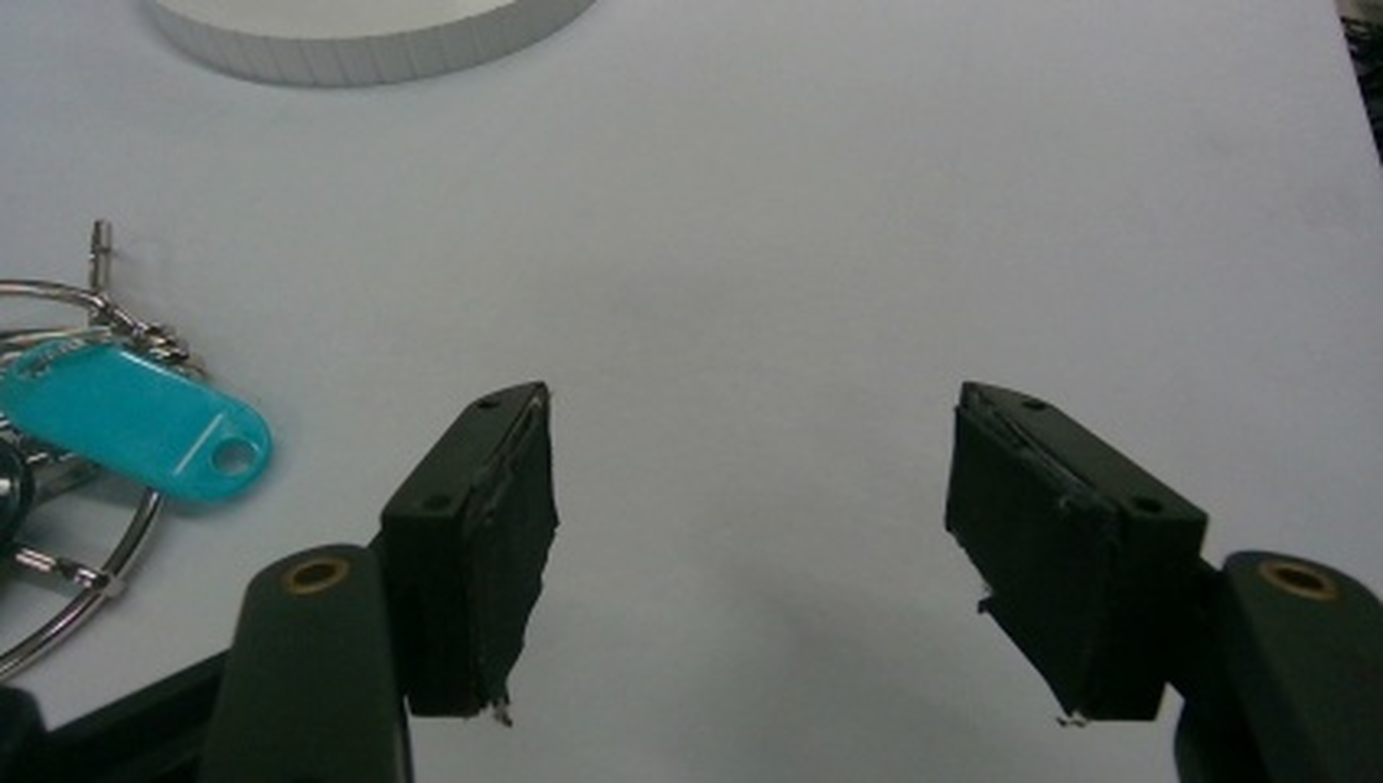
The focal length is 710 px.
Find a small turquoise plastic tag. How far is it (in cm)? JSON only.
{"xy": [92, 399], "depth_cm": 13.7}
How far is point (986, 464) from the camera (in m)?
0.089
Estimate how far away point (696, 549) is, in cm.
14.2
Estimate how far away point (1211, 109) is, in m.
0.223
